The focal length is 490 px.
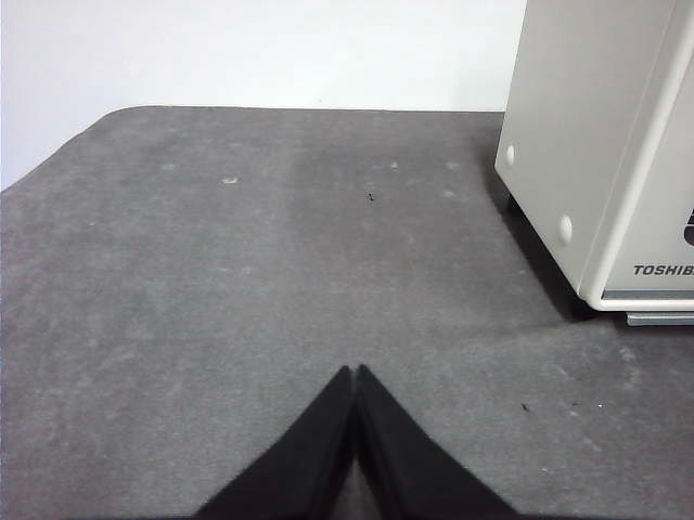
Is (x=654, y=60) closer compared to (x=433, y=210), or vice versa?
(x=654, y=60)

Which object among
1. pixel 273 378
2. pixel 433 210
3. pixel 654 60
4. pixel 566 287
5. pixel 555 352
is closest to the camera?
pixel 654 60

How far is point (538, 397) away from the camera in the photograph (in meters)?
0.27

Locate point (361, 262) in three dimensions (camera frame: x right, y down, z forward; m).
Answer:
(0.005, 0.002, 0.379)

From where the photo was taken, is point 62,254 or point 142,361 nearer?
point 142,361

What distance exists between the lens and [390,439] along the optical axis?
0.08 meters

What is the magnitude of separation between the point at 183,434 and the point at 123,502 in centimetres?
3.9

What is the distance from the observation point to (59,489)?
8.64 inches

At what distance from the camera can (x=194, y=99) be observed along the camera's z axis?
688mm

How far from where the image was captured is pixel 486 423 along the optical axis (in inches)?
10.10

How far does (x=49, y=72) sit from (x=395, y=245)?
22.15 inches

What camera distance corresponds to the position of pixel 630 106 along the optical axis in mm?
248

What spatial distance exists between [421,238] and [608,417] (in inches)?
7.78

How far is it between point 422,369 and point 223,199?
0.878 ft

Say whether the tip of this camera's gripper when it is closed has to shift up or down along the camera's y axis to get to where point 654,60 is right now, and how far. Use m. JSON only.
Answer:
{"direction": "up", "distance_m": 0.123}

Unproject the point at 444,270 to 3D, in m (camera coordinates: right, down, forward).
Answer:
(0.067, 0.007, 0.373)

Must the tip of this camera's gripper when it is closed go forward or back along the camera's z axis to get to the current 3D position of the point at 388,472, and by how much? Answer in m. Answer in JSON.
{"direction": "back", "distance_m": 0.048}

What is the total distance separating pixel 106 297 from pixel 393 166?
0.32m

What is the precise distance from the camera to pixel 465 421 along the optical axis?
25.7cm

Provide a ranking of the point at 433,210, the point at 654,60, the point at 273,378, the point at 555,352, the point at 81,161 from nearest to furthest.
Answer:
the point at 654,60 < the point at 273,378 < the point at 555,352 < the point at 433,210 < the point at 81,161

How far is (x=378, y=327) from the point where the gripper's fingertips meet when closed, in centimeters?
19.4

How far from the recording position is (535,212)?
0.37 metres

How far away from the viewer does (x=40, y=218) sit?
16.65 inches

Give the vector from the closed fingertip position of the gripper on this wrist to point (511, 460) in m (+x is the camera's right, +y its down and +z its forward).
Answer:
(0.074, 0.067, 0.115)

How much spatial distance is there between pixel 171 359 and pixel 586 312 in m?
0.27

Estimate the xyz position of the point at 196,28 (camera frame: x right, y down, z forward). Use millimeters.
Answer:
(-205, -300, 639)

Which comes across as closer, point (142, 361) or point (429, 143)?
point (142, 361)
